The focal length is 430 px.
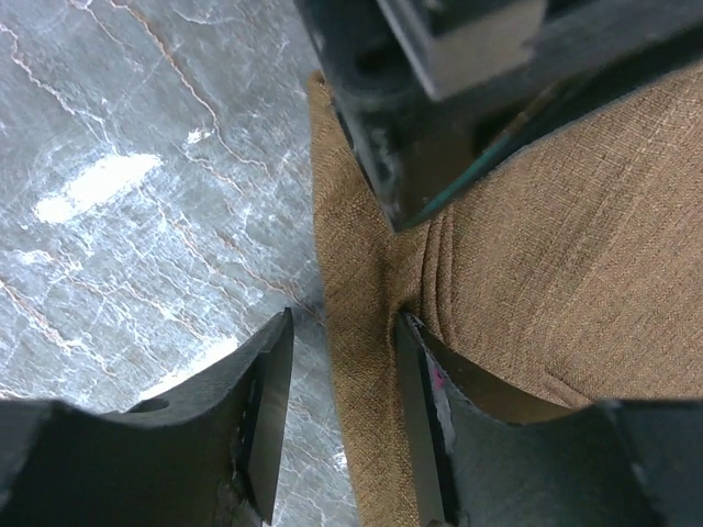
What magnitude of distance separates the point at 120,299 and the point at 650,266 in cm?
19.6

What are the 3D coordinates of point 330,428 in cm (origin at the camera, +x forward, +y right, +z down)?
(16.4, -0.7, 6.3)

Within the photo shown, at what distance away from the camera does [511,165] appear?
14.8cm

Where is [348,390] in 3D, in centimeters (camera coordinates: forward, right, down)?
(15.7, 0.0, 4.6)

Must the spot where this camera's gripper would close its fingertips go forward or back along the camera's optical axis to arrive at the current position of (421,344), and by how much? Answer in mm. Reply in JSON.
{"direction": "back", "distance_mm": 37}

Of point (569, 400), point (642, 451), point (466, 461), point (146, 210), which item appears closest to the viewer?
point (642, 451)

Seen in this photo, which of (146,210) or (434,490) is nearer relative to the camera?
(434,490)

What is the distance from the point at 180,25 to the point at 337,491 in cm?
17.6

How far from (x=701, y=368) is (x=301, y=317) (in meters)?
0.166

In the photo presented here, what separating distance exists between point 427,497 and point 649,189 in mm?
139

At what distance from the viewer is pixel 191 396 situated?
0.080 m

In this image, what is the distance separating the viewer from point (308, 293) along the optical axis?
154 mm

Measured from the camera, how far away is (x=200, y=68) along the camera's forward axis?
137mm

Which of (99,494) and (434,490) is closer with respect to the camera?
(99,494)

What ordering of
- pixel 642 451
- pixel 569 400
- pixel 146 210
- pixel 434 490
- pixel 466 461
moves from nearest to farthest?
pixel 642 451 → pixel 466 461 → pixel 434 490 → pixel 146 210 → pixel 569 400

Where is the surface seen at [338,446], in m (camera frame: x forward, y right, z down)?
(0.166, -0.004, 0.070)

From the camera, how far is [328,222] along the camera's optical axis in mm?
145

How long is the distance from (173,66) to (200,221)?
5.0 cm

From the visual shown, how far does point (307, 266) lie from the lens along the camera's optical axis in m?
0.152

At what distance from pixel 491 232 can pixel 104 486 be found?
0.447 ft

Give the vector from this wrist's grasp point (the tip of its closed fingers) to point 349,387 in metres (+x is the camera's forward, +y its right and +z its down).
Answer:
(0.007, 0.002, 0.024)

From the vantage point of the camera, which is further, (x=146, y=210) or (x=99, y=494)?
(x=146, y=210)

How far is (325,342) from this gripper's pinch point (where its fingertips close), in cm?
1.3

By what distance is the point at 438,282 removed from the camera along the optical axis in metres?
0.151

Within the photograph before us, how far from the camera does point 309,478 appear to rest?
6.58 inches

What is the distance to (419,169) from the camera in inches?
3.64

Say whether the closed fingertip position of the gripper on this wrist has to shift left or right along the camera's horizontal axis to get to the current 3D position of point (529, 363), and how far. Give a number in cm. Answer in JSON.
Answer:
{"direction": "right", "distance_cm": 7.1}
